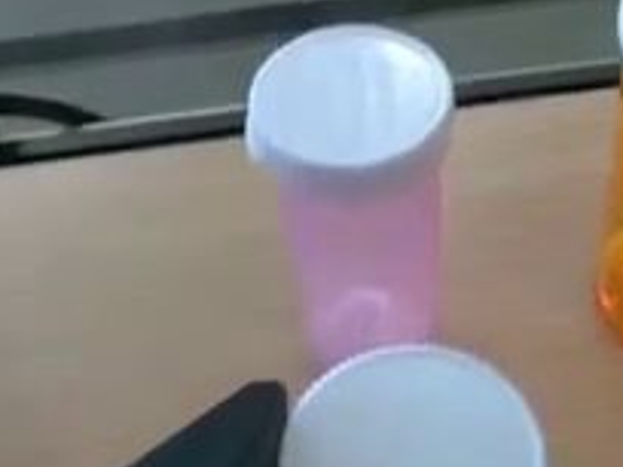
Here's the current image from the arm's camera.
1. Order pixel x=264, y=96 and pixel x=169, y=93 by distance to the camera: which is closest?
pixel x=264, y=96
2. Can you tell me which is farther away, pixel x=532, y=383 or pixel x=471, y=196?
pixel x=471, y=196
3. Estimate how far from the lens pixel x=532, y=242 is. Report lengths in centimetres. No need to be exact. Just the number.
19
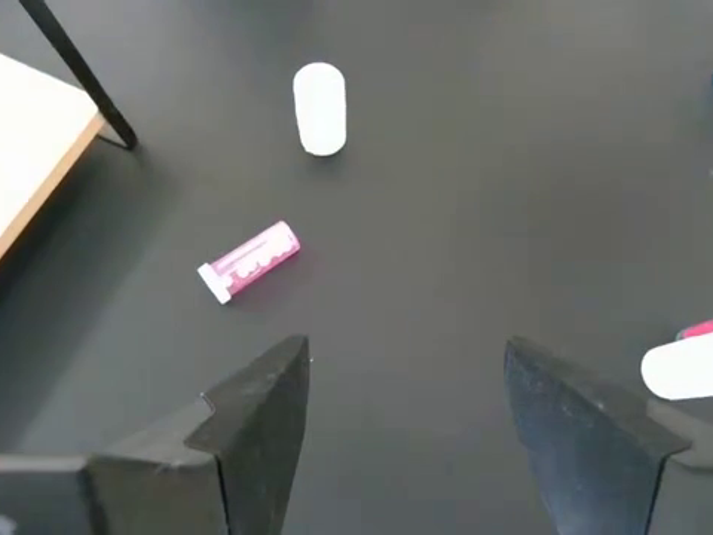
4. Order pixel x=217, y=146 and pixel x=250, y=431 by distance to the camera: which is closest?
pixel x=250, y=431
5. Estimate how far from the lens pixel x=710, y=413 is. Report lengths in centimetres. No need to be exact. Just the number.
30
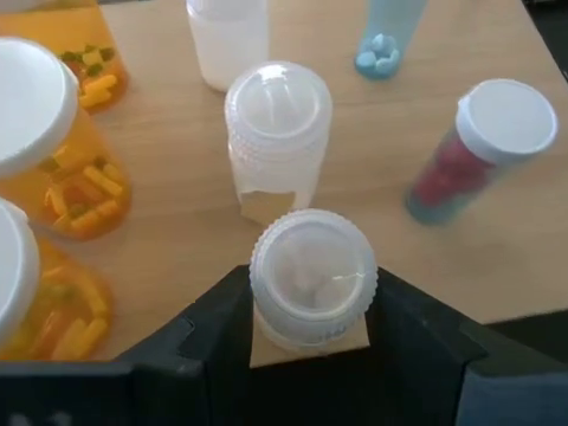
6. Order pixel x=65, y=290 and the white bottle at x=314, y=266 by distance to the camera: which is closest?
white bottle at x=314, y=266
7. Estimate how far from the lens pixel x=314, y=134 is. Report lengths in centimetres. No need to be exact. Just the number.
11
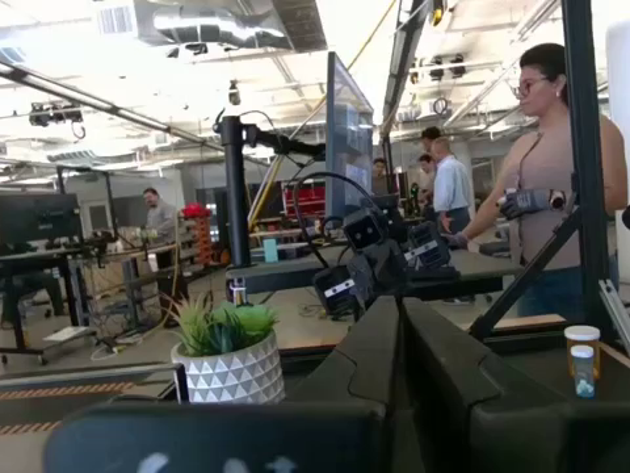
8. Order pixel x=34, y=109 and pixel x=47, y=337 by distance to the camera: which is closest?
pixel x=47, y=337
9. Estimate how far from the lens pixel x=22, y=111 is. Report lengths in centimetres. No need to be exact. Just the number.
435
